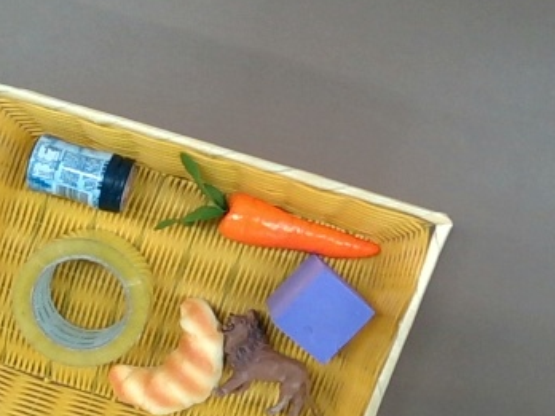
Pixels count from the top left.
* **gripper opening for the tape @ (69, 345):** 4 inches.
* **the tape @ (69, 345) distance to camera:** 21 inches.
